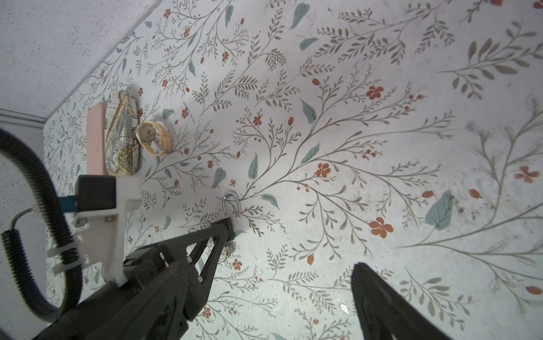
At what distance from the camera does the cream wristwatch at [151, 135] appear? 34.4cm
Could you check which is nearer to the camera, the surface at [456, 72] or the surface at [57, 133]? the surface at [456, 72]
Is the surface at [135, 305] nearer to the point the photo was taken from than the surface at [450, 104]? yes
